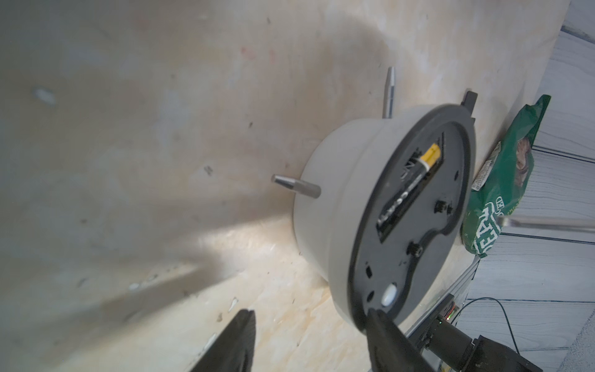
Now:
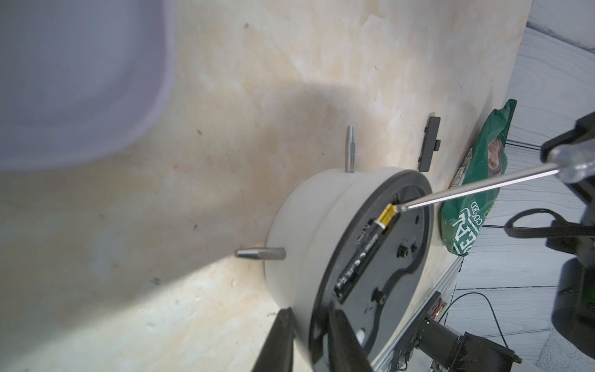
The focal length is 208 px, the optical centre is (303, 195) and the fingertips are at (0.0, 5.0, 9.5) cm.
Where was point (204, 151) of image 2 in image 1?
[269, 43]
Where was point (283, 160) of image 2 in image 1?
[335, 84]
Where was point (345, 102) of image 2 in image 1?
[396, 43]
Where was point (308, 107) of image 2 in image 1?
[365, 35]
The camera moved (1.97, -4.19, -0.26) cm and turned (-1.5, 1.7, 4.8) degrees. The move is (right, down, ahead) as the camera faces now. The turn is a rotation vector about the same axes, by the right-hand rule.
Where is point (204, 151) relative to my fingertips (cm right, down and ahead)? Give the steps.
Match in image 1: (269, 43)
Lens distortion: small
Corrected for the turn = (269, 43) rotated by (1.5, -1.7, -4.8) degrees = (249, 37)
Disparity in y = 37 - 151 = -114 px
Pixels from centre = 37 - 195 = -158 px
Depth = (focal length * move down - pixels from centre * move ahead) / disparity = (208 * (-4.19) - (-158) * (-0.26)) / (-114) = (-871.52 - 41.08) / (-114) = -912.6 / (-114) = 8.0 cm
Right of the camera = (x - centre x) * depth / focal length = (204 - 303) * 8.0 / 208 = -3.8 cm
Down from the camera = (y - centre y) * depth / focal length = (151 - 195) * 8.0 / 208 = -1.7 cm
From the fingertips = (right, down, depth) - fingertips = (-3.8, -1.7, 8.0) - (0.0, 5.0, 9.5) = (-3.8, -6.7, -1.5) cm
Between the fingers? no
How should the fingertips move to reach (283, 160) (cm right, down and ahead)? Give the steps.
Match in image 1: (335, 84)
Lens distortion: small
Corrected for the turn = (335, 84) rotated by (1.5, -1.7, -4.8) degrees = (319, 75)
Disparity in y = 75 - 160 = -85 px
Pixels from centre = 75 - 195 = -120 px
Depth = (focal length * move down - pixels from centre * move ahead) / disparity = (208 * (-4.19) - (-120) * (-0.26)) / (-85) = (-871.52 - 31.2) / (-85) = -902.72 / (-85) = 10.6 cm
Right of the camera ≈ -1.0 cm
Down from the camera ≈ -1.6 cm
From the fingertips = (right, down, depth) - fingertips = (-1.0, -1.6, 10.6) - (0.0, 5.0, 9.5) = (-1.0, -6.6, 1.1) cm
Between the fingers? no
